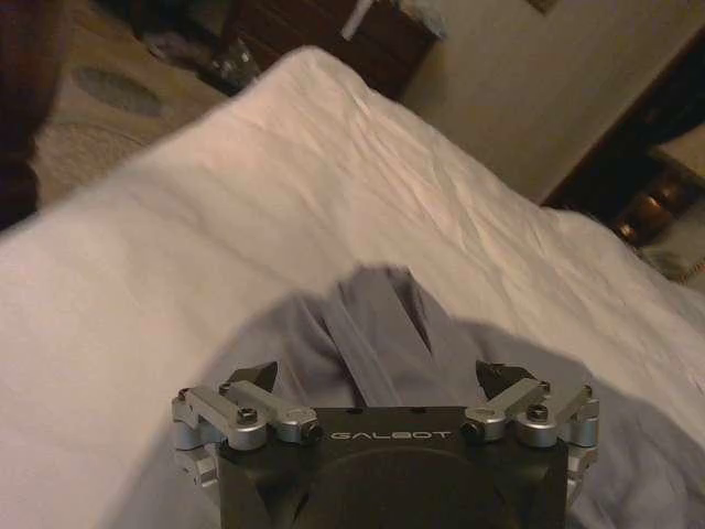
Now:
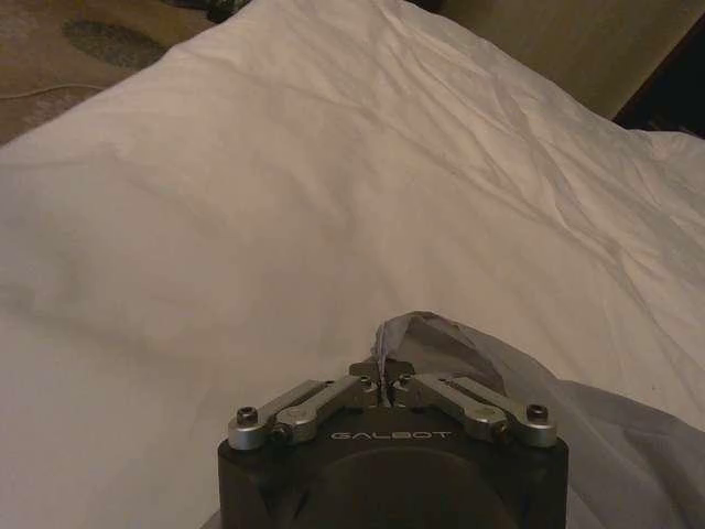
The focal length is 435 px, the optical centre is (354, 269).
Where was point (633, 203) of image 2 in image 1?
[523, 251]
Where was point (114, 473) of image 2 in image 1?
[237, 286]
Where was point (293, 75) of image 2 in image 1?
[295, 136]
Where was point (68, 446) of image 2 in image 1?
[219, 274]
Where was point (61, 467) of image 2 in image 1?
[219, 279]
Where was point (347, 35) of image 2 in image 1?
[328, 113]
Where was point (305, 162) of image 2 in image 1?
[306, 187]
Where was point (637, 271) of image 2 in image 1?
[511, 286]
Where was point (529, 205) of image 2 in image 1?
[442, 235]
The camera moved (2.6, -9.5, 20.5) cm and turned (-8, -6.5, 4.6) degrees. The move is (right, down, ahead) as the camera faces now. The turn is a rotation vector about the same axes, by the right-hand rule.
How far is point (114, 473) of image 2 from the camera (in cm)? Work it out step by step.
In image 1: (237, 286)
Lens distortion: small
With the camera's turn undone = (237, 286) rotated by (8, 6.5, -4.6) degrees = (288, 233)
Parallax in y = 233 - 473 = -240 px
Pixels from centre = 233 - 269 = -36 px
Depth = (focal length * move down - pixels from centre * move ahead) / parallax = (435 * (-9.5) - (-36) * 20.5) / (-240) = (-4132.5 - (-738)) / (-240) = -3394.5 / (-240) = 14.1 cm
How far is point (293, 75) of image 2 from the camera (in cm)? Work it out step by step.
In image 1: (295, 136)
Lens distortion: small
With the camera's turn undone = (295, 136) rotated by (8, 6.5, -4.6) degrees = (330, 72)
Parallax in x = 330 - 293 = 37 px
Pixels from centre = 330 - 354 = -24 px
Depth = (focal length * move right - pixels from centre * move ahead) / parallax = (435 * 2.6 - (-24) * 20.5) / 37 = (1131 - (-492)) / 37 = 1623 / 37 = 43.9 cm
